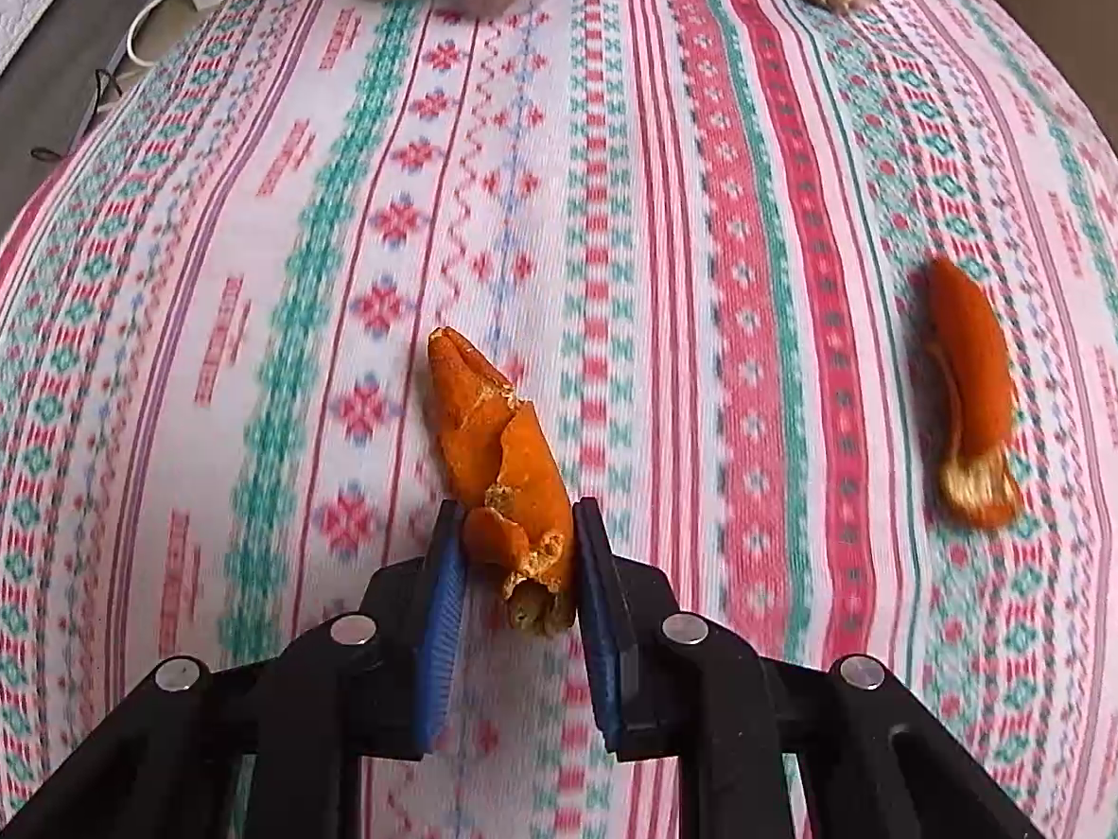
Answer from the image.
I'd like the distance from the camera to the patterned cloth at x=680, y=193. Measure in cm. That's 16.5 cm.
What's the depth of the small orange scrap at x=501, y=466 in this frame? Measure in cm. About 12.6 cm from the camera.
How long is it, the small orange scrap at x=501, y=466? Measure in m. Around 0.068 m long.
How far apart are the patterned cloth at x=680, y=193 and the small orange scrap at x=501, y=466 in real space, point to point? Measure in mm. About 99 mm, straight-line.
